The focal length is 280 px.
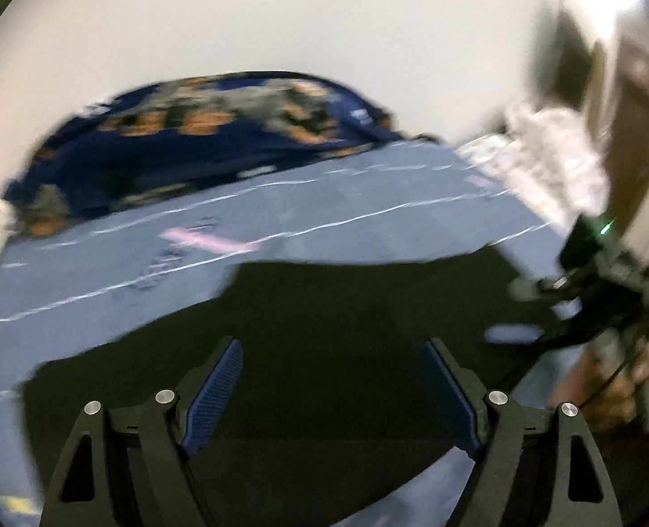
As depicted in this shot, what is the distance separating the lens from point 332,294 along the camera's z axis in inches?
10.17

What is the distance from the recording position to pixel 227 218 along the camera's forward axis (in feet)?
1.151

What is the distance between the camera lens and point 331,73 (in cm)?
55.5

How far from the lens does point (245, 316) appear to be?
0.229m

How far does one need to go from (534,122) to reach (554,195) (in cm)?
33.7

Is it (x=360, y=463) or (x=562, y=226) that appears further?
(x=562, y=226)

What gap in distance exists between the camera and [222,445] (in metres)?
0.151

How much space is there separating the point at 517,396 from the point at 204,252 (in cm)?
37.4

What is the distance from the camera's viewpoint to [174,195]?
37.7 centimetres

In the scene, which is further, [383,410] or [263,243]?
[263,243]

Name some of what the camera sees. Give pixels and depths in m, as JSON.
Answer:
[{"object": "bedsheet", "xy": [105, 285], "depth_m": 0.245}, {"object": "pants", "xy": [352, 321], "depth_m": 0.241}, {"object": "blanket", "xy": [195, 151], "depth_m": 0.363}]

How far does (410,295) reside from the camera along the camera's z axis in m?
0.274

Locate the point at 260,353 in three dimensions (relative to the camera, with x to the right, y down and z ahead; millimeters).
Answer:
(-51, 71, 207)

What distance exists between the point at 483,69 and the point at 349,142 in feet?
2.491

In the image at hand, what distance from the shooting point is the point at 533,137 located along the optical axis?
2.631ft

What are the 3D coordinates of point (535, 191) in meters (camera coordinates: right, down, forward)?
(0.755, -0.264, 0.755)

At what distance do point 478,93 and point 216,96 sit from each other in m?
0.952

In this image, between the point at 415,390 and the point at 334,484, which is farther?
the point at 415,390
